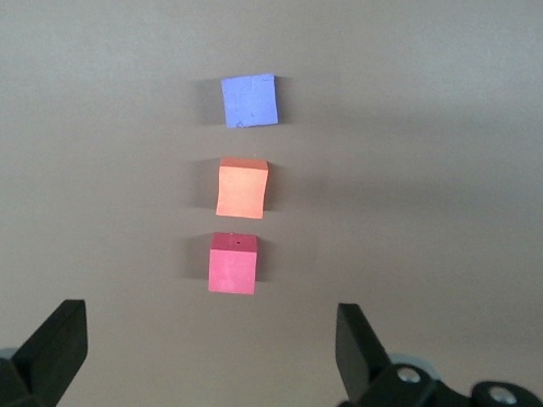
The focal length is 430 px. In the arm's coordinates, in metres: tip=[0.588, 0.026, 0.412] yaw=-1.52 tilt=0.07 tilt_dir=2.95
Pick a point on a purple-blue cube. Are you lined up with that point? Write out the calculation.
Purple-blue cube: at (249, 94)
Spot straight below the gripper: (235, 171)
Gap right in the image ≈ 0.018 m
Gap up in the image ≈ 0.092 m
Image right, in the arm's axes = (cos(yaw), sin(yaw)) = (cos(-1.52), sin(-1.52)) = (0.051, -0.999)
Image up, in the arm's axes = (-sin(yaw), cos(yaw)) = (0.999, 0.051)
Move = gap right × image right + gap up × image up = 0.018 × (0.051, -0.999) + 0.092 × (0.999, 0.051) = (0.093, -0.013) m
Target = tip + move = (0.588, 0.026) + (0.093, -0.013) = (0.681, 0.013) m
Length of the move = √(0.093² + (-0.013)²) = 0.094 m
Lined up (within 0.02 m)? 0.094 ≥ 0.02, so no
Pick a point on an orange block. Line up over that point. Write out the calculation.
Orange block: at (241, 176)
Spot straight below the gripper: (235, 171)
Gap right in the image ≈ 0.007 m
Gap up in the image ≈ -0.007 m
Image right, in the arm's axes = (cos(yaw), sin(yaw)) = (cos(-1.52), sin(-1.52)) = (0.051, -0.999)
Image up, in the arm's axes = (-sin(yaw), cos(yaw)) = (0.999, 0.051)
Move = gap right × image right + gap up × image up = 0.007 × (0.051, -0.999) + (-0.007) × (0.999, 0.051) = (-0.007, -0.007) m
Target = tip + move = (0.588, 0.026) + (-0.007, -0.007) = (0.581, 0.019) m
Length of the move = √((-0.007)² + (-0.007)²) = 0.010 m
Lined up before moving (within 0.02 m)? 0.010 < 0.02, so yes
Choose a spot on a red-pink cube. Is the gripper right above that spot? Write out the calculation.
Red-pink cube: at (233, 251)
Spot straight below the gripper: (235, 171)
Gap right in the image ≈ -0.004 m
Gap up in the image ≈ -0.105 m
Image right, in the arm's axes = (cos(yaw), sin(yaw)) = (cos(-1.52), sin(-1.52)) = (0.051, -0.999)
Image up, in the arm's axes = (-sin(yaw), cos(yaw)) = (0.999, 0.051)
Move = gap right × image right + gap up × image up = -0.004 × (0.051, -0.999) + (-0.105) × (0.999, 0.051) = (-0.105, -0.001) m
Target = tip + move = (0.588, 0.026) + (-0.105, -0.001) = (0.483, 0.025) m
Length of the move = √((-0.105)² + (-0.001)²) = 0.105 m
Lined up (within 0.02 m)? 0.105 ≥ 0.02, so no
